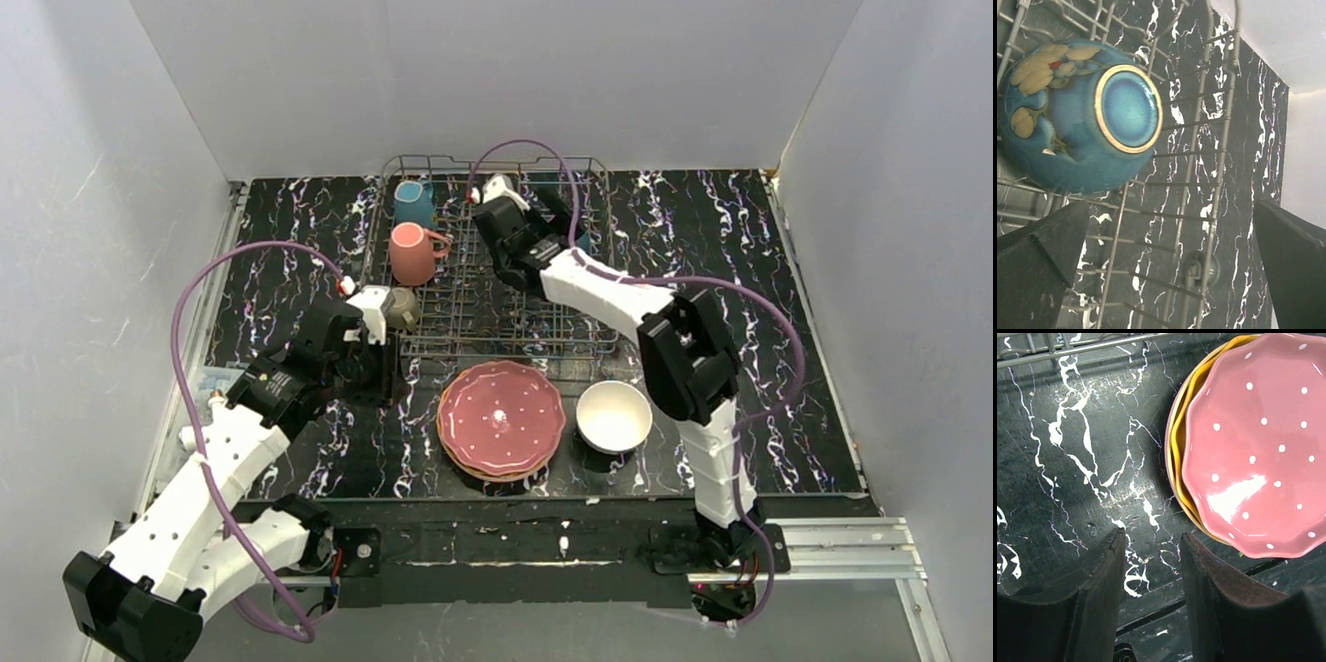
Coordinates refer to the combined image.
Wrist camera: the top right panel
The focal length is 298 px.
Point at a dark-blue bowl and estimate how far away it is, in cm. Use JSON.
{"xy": [1078, 113], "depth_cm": 18.0}
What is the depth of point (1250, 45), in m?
0.500
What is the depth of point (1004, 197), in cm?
21.6
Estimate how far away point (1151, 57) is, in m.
0.321
